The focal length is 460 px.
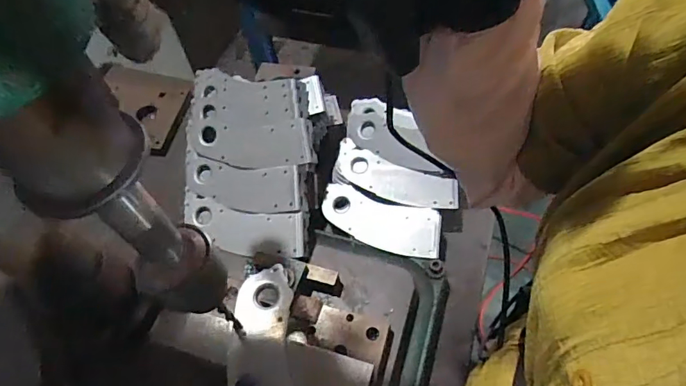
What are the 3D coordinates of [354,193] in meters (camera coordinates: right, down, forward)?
(0.016, 0.000, 0.681)

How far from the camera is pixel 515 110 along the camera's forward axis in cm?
29.7

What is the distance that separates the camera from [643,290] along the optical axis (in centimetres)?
21.9

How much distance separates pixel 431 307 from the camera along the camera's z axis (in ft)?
1.949

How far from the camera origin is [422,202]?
25.96 inches

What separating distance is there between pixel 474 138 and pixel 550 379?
6.12 inches

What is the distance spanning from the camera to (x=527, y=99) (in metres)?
0.294

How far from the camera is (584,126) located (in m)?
0.282

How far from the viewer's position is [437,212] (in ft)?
2.115

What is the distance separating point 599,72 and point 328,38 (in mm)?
1104

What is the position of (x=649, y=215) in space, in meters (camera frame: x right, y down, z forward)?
(0.144, 0.011, 0.218)

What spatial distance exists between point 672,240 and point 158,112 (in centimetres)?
81.5

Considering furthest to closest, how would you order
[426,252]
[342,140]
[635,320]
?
[342,140] → [426,252] → [635,320]

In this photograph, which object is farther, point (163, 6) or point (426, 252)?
point (163, 6)

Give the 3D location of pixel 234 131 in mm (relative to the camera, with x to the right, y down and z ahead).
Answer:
(-151, -85, 644)

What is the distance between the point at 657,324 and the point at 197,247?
0.265m

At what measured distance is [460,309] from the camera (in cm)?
62.7

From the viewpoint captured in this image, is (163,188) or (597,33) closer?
(597,33)

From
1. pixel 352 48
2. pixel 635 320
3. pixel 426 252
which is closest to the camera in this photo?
pixel 635 320

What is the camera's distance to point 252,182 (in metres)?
0.637

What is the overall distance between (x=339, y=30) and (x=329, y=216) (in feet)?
2.525

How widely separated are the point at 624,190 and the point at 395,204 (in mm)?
428

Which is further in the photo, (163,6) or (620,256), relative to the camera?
(163,6)
